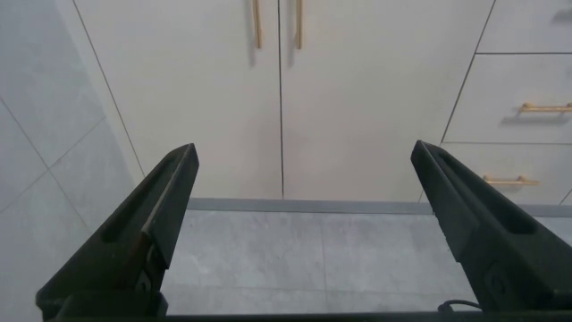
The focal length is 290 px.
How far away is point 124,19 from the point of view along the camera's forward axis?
0.568 meters

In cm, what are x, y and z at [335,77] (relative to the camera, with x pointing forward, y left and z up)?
(62.9, -11.1, 19.3)

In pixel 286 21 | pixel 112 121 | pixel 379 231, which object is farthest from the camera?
pixel 379 231

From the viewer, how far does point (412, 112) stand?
2.227ft

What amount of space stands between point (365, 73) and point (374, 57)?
0.123 ft

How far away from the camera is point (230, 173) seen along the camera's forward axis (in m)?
0.830

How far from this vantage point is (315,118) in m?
0.699

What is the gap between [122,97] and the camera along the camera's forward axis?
0.683m

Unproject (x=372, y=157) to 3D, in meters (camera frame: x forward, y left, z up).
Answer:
(0.773, -0.235, 0.021)

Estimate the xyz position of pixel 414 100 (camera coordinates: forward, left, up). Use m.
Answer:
(0.658, -0.298, 0.150)

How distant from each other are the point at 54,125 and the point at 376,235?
88.1cm

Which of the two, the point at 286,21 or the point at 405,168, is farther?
the point at 405,168

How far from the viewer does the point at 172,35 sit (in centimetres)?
58.4

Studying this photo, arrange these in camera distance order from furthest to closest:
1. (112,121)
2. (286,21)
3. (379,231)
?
(379,231) > (112,121) > (286,21)

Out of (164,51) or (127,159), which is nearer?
(164,51)

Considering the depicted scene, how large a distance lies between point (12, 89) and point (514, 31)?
93.1cm

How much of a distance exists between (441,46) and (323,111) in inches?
10.94

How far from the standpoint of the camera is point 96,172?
694 millimetres

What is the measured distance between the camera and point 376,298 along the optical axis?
749 mm

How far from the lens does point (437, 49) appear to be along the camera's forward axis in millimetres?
582

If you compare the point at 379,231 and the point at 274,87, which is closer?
the point at 274,87

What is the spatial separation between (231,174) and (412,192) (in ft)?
1.756

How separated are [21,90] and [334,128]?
62.8cm
